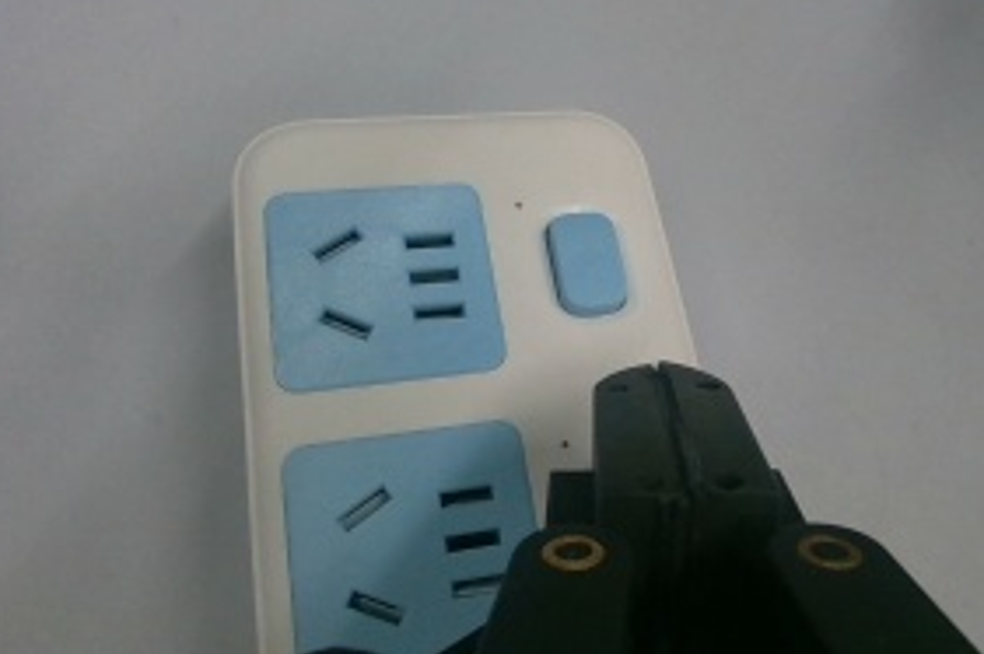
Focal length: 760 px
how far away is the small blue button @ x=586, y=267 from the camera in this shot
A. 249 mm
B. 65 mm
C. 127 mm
C. 127 mm
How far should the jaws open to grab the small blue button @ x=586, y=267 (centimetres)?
1.1 cm
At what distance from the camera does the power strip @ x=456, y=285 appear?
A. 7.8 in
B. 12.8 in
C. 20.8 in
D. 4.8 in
D. 4.8 in
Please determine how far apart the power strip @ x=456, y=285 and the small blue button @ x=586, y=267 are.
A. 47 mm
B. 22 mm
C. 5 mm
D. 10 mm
B. 22 mm
